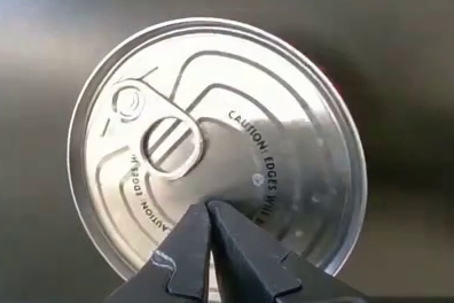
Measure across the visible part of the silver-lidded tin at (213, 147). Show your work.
Actual span ≈ 8.0 cm
Edge pixels: (69, 150), (360, 144)
Span in the image = sqrt((360 - 69)^2 + (150 - 144)^2) = 291 px
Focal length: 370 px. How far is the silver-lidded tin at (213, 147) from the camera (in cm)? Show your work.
Depth = focal length * actual span / span in the image = 370 * 8.0 / 291 = 10.2 cm
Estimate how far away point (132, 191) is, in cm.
10.9
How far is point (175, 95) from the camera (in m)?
0.101
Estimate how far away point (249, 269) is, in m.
0.071
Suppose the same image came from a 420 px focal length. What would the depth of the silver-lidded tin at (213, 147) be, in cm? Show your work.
Depth = focal length * actual span / span in the image = 420 * 8.0 / 291 = 11.5 cm
